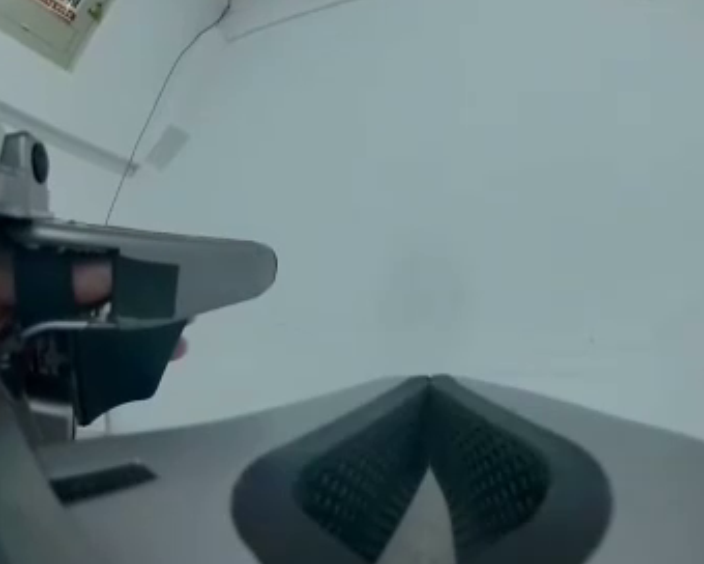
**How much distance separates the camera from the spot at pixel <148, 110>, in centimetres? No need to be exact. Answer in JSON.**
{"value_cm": 114}

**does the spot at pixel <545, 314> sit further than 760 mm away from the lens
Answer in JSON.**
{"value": false}

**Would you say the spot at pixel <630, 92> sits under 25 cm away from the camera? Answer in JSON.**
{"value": false}

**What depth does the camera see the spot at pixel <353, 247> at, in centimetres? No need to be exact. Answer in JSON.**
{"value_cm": 79}

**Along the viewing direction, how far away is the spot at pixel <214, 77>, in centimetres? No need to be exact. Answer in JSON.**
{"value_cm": 120}

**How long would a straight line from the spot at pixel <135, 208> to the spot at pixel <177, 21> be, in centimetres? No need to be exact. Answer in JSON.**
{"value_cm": 86}

